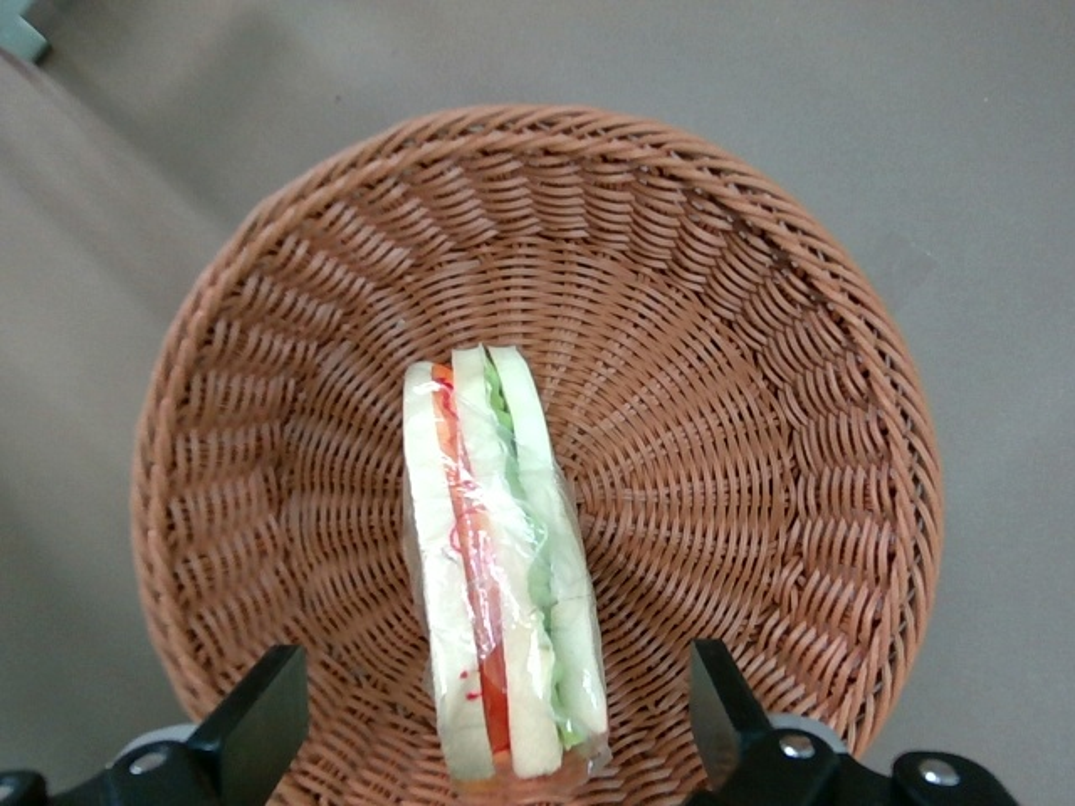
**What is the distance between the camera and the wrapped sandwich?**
About 19.4 cm.

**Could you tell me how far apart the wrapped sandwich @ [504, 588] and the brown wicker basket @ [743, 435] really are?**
About 12.9 cm.

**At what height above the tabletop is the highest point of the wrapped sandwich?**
About 12.9 cm.

